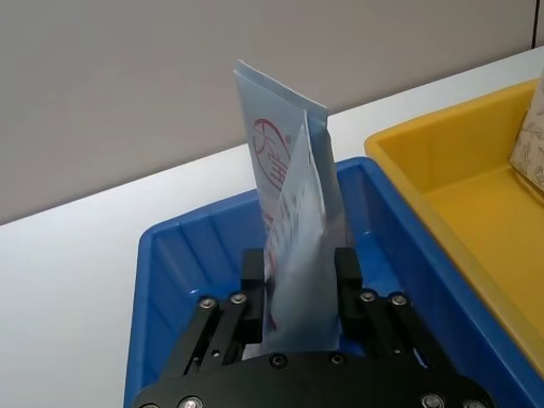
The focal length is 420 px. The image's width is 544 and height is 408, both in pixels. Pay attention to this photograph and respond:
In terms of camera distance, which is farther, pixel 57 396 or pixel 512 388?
pixel 57 396

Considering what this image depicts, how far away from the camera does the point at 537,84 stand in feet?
1.01

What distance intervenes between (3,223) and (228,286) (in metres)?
0.33

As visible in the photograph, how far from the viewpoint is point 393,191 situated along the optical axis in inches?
10.73

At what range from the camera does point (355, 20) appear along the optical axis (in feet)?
1.52

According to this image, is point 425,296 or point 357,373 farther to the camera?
point 425,296

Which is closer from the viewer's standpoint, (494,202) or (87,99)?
(494,202)

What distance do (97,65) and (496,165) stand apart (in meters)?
0.39

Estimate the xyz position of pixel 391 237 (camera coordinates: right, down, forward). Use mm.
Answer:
(82, 23, 283)

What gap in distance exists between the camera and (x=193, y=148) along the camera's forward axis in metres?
0.50

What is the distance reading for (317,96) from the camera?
0.51 meters

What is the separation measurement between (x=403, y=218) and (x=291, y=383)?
0.543ft

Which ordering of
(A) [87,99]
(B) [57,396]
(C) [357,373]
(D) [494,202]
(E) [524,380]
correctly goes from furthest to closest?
(A) [87,99] → (D) [494,202] → (B) [57,396] → (E) [524,380] → (C) [357,373]

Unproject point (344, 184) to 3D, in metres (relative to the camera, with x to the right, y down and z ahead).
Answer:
(0.054, -0.014, 0.309)

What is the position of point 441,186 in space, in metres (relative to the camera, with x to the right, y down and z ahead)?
(0.145, -0.015, 0.354)

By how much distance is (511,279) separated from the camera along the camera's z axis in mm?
274

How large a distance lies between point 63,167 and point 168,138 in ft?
0.40

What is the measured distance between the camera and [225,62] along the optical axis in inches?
17.92

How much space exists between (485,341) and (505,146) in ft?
0.75

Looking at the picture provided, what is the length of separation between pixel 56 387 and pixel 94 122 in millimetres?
274

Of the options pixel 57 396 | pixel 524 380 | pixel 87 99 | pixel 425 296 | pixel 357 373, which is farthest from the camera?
pixel 87 99

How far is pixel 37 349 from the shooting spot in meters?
0.32

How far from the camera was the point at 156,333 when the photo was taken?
24.6cm
